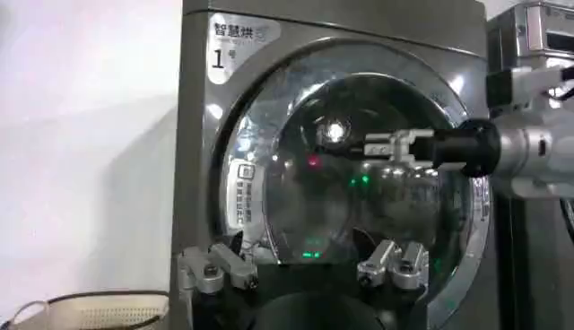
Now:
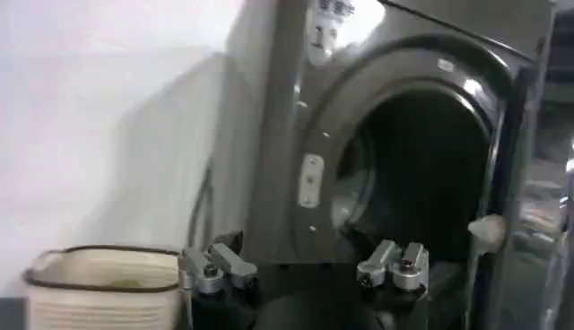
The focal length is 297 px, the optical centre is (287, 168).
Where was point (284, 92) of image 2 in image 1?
[192, 112]
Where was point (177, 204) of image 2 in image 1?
[163, 245]
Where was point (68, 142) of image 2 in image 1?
[54, 198]
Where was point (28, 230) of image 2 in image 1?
[18, 289]
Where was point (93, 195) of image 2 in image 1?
[81, 245]
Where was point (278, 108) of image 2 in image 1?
[188, 127]
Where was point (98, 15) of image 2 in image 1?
[76, 81]
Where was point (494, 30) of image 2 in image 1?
[403, 28]
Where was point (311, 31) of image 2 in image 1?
[211, 55]
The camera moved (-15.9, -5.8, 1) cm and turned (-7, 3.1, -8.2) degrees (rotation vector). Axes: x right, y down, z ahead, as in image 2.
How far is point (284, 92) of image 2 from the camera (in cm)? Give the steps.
In image 1: (192, 112)
Lens distortion: small
With the camera's turn undone = (192, 112) rotated by (7, -3.1, 8.2) degrees = (183, 57)
Shift in x = 183 − 284 = -101 px
Pixels from centre = 183 − 287 = -104 px
Depth = (focal length × move right − pixels from centre × move ahead) / shift = (297 × (-15.9) − (-104) × 1) / (-101) = (-4722.3 − (-104)) / (-101) = -4618.3 / (-101) = 45.7 cm
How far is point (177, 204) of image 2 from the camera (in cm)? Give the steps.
In image 1: (163, 245)
Lens distortion: small
With the camera's turn undone = (163, 245) rotated by (7, -3.1, 8.2) degrees = (139, 189)
Shift in x = 139 − 177 = -38 px
Pixels from centre = 139 − 287 = -148 px
Depth = (focal length × move right − pixels from centre × move ahead) / shift = (297 × (-15.9) − (-148) × 1) / (-38) = (-4722.3 − (-148)) / (-38) = -4574.3 / (-38) = 120.4 cm
